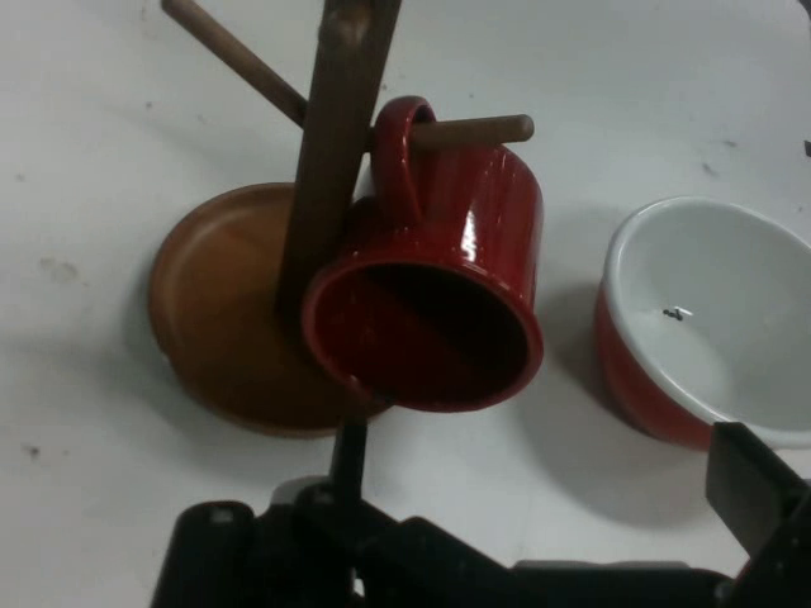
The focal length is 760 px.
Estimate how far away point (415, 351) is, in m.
0.357
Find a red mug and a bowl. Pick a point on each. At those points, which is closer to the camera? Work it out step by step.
Red mug: at (437, 290), depth ≈ 37.6 cm
Bowl: at (710, 317), depth ≈ 45.7 cm
Comparison: 37.6 < 45.7
Answer: red mug
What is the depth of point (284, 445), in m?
0.370
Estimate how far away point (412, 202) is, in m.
0.284
